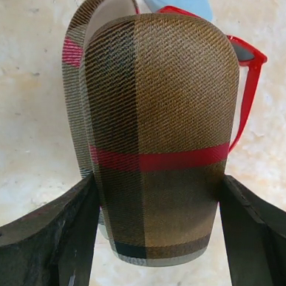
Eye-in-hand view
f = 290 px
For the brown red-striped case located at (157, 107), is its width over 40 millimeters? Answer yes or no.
Yes.
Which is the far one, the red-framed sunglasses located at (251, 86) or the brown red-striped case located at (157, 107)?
In this photo, of the red-framed sunglasses located at (251, 86) and the brown red-striped case located at (157, 107), the more distant one is the red-framed sunglasses.
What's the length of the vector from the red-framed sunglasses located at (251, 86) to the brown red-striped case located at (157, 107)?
A straight line from the red-framed sunglasses located at (251, 86) to the brown red-striped case located at (157, 107) would be 27.1 centimeters long.
